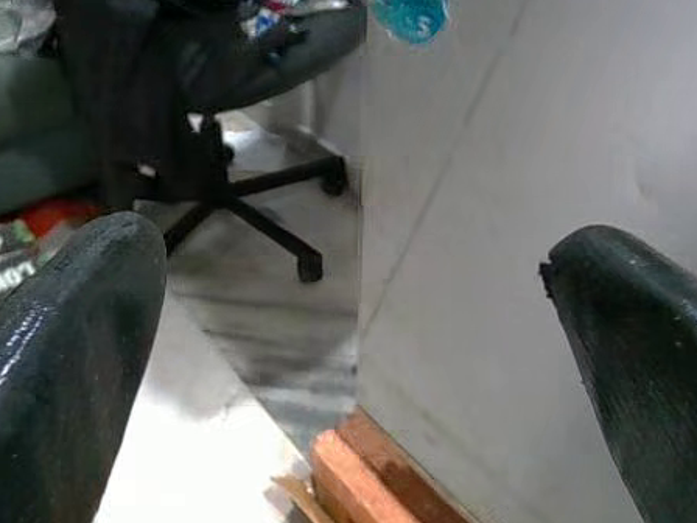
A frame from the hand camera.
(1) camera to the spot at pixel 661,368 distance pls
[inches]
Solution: Around 3.1in
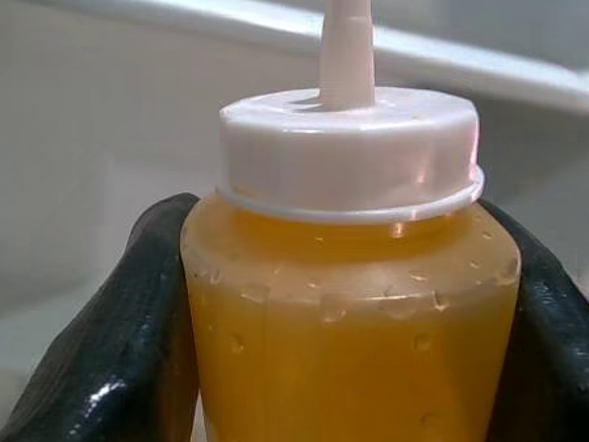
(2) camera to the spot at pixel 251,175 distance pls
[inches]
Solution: Around 2.5in
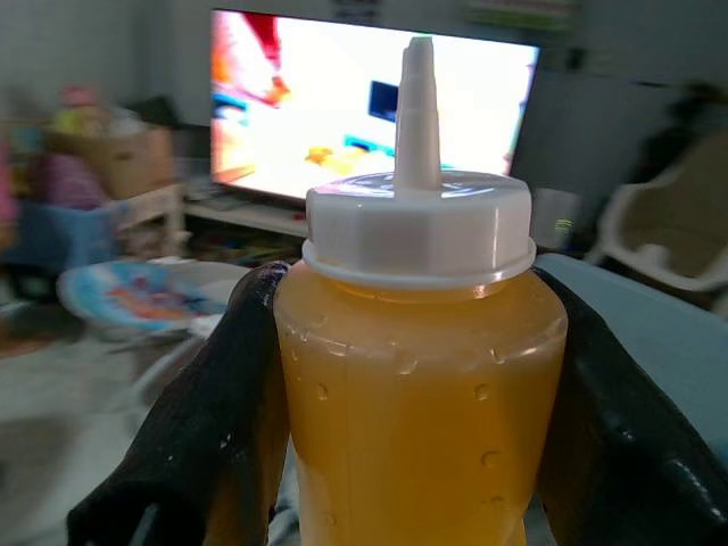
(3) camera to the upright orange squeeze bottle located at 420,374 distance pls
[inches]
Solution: Around 2.3in
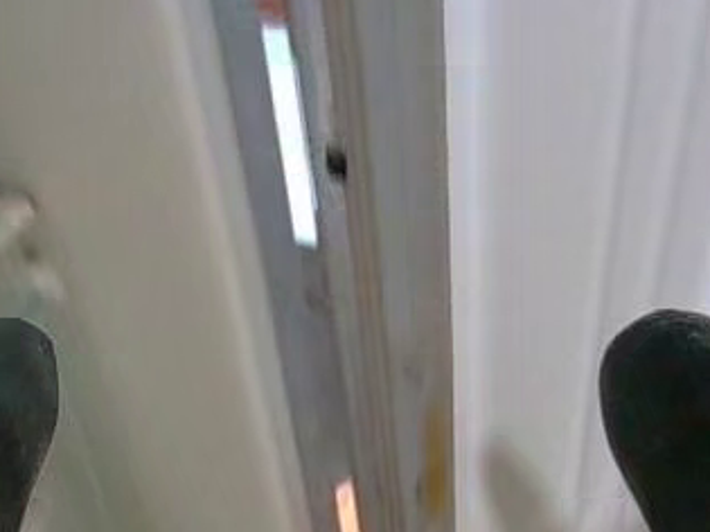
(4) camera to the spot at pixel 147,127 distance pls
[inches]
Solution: Around 9.6in
